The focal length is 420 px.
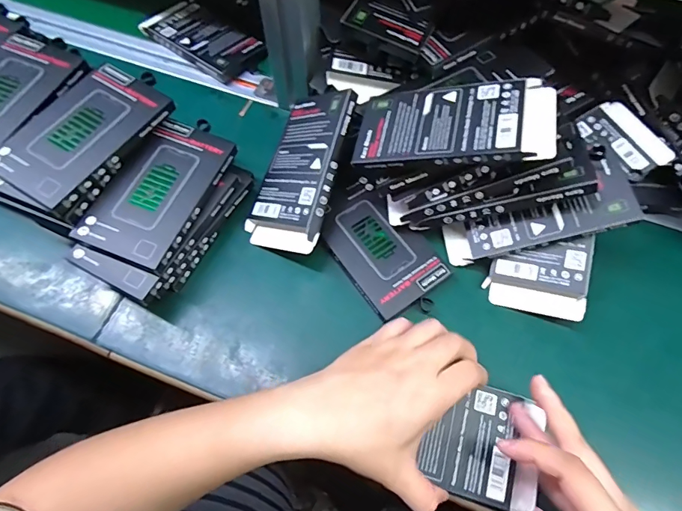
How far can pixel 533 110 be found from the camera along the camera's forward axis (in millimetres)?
306

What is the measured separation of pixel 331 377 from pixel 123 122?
10.69 inches

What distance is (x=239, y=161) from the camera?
16.97 inches

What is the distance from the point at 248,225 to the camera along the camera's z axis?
398mm

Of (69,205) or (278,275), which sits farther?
(278,275)

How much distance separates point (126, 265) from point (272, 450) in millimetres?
188

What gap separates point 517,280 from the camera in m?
0.36

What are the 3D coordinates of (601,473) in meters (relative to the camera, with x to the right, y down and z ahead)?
(0.160, 0.134, 0.256)

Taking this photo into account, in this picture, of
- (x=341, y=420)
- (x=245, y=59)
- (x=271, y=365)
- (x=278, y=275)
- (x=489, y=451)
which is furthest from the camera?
(x=245, y=59)

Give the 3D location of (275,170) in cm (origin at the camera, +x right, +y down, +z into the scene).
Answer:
(-6.3, -8.1, 39.7)

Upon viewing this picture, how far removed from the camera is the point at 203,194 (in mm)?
358

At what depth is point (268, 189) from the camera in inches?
15.44

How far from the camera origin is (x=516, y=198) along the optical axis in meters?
0.34

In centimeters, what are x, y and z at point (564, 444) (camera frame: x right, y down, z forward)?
(14.6, 12.3, 27.2)

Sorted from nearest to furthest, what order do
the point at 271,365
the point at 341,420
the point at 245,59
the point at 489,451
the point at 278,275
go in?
the point at 341,420
the point at 489,451
the point at 271,365
the point at 278,275
the point at 245,59

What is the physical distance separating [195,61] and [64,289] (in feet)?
0.92

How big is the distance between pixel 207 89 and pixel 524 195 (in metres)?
0.36

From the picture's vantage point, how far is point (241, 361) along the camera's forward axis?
35.1 cm

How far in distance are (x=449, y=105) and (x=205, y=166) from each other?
21.5 cm

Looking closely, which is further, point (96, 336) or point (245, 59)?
point (245, 59)

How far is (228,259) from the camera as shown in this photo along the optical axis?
389 millimetres

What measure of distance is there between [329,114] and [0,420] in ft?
2.33

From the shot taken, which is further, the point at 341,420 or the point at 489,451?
the point at 489,451
